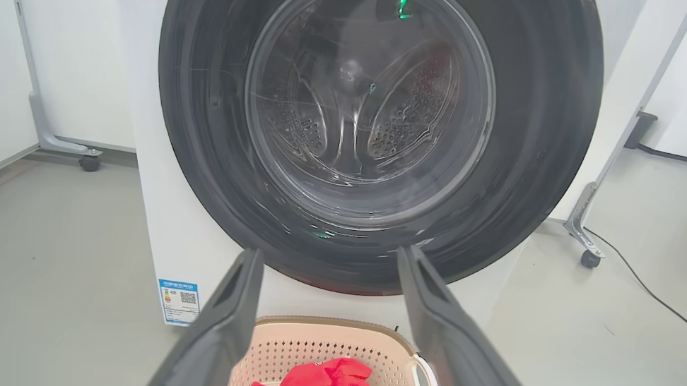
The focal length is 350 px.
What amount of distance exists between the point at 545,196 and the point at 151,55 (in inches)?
17.54

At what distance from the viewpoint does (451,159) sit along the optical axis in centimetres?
42.1

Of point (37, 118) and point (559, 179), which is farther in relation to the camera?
point (37, 118)

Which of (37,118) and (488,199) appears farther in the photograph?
(37,118)

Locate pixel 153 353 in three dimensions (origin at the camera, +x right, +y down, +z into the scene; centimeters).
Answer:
(-31.4, 26.6, 53.2)

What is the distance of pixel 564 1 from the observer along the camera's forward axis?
316 millimetres

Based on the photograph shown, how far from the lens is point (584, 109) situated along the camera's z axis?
1.091 ft

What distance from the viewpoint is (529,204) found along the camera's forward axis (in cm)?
37.8

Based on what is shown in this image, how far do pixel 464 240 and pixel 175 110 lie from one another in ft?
1.189

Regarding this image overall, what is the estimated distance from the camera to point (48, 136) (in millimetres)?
972

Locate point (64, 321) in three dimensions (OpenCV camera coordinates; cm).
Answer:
(-45.7, 21.0, 51.6)

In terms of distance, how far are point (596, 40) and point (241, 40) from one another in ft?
1.101

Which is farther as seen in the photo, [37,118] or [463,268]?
[37,118]

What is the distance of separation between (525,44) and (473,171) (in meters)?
0.134

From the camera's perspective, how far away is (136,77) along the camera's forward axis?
14.90 inches

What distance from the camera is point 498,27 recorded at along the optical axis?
350 mm

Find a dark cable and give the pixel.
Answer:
(683, 318)

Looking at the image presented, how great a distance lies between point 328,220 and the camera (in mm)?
461
